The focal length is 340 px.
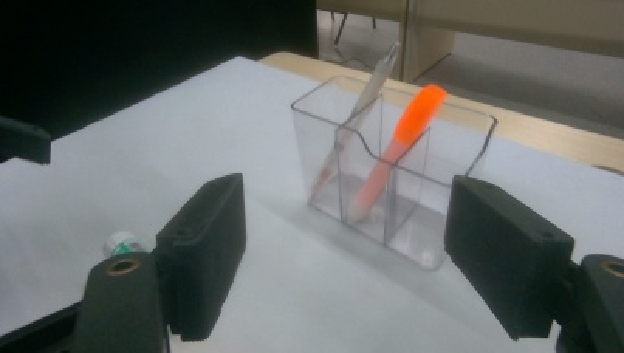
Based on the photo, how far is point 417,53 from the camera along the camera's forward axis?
179.0cm

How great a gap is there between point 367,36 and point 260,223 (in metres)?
2.414

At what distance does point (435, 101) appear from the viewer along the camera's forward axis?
0.719 ft

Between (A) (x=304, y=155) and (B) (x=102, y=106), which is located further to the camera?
(B) (x=102, y=106)

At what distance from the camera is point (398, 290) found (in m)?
0.238

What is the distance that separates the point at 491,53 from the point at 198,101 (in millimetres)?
2136

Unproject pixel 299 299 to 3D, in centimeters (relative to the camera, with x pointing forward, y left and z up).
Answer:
(24.0, 0.9, -8.7)

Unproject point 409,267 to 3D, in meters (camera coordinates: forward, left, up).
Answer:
(0.252, -0.073, -0.068)

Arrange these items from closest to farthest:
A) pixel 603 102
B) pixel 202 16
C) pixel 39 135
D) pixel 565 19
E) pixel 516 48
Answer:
pixel 39 135 → pixel 202 16 → pixel 565 19 → pixel 603 102 → pixel 516 48

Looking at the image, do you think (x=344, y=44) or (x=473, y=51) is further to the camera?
(x=344, y=44)

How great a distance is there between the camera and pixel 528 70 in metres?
1.866

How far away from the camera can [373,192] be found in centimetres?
23.6

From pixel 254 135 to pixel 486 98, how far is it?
1632 millimetres

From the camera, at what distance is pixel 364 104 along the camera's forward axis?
9.98 inches

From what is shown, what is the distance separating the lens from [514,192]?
0.298m

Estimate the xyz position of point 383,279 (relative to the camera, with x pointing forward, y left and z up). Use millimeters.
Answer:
(246, -52, -75)

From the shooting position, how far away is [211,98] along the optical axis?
48.4 centimetres

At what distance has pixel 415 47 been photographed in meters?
1.755

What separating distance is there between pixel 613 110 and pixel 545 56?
629 millimetres

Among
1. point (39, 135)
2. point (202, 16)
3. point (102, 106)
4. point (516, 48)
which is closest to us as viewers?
point (39, 135)

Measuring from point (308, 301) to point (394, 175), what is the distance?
0.351 ft

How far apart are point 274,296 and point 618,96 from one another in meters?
2.060
